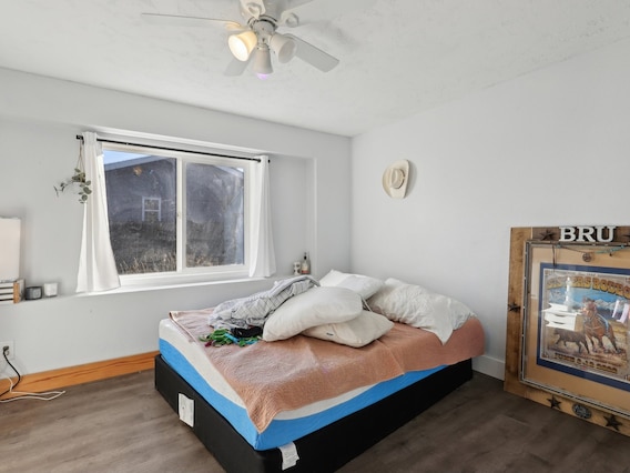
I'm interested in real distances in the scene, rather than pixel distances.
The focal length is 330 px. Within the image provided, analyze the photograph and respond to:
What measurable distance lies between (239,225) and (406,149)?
2067 millimetres

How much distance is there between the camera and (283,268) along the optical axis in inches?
158

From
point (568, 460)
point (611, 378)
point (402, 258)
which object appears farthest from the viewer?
point (402, 258)

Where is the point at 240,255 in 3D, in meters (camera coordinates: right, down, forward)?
(-0.89, 0.23, 3.84)

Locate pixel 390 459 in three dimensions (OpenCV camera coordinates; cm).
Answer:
(41, 122, 182)

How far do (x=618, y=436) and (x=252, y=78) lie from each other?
348 cm

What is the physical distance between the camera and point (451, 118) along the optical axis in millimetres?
3165

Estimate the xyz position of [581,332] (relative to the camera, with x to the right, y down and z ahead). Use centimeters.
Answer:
(183, 66, 233)

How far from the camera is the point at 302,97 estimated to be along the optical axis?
299cm

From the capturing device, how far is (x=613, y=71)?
7.45 feet

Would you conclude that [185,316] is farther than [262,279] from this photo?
No

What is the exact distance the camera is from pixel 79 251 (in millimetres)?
2779

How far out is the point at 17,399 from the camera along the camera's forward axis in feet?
7.68

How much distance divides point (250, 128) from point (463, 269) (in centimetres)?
258

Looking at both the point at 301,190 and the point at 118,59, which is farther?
the point at 301,190

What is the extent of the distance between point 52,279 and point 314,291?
223cm

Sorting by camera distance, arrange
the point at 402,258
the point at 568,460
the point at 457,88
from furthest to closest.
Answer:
the point at 402,258, the point at 457,88, the point at 568,460

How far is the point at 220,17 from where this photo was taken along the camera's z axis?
187 centimetres

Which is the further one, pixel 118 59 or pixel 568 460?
pixel 118 59

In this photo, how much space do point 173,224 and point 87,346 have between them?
1327 millimetres

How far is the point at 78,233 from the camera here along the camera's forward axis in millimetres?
2774

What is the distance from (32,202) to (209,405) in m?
2.25

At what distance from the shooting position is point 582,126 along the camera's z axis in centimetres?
240
